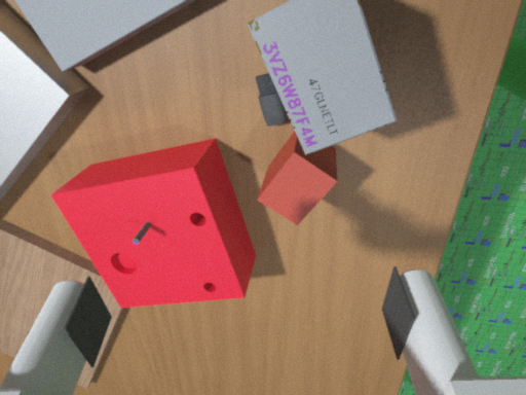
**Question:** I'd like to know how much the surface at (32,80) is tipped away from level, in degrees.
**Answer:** 0

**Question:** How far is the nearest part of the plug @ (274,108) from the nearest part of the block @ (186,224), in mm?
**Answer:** 40

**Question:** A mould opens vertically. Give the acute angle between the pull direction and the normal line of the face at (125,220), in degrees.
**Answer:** 0

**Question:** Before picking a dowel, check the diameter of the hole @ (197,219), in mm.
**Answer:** 11

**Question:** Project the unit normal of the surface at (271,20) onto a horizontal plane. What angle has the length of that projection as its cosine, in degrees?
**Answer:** 89

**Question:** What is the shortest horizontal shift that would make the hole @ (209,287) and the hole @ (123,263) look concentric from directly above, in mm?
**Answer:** 67

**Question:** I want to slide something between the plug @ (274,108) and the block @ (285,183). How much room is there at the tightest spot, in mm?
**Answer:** 9

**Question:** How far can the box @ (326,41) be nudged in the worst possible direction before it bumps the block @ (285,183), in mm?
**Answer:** 18

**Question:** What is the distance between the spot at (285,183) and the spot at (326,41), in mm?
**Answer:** 94

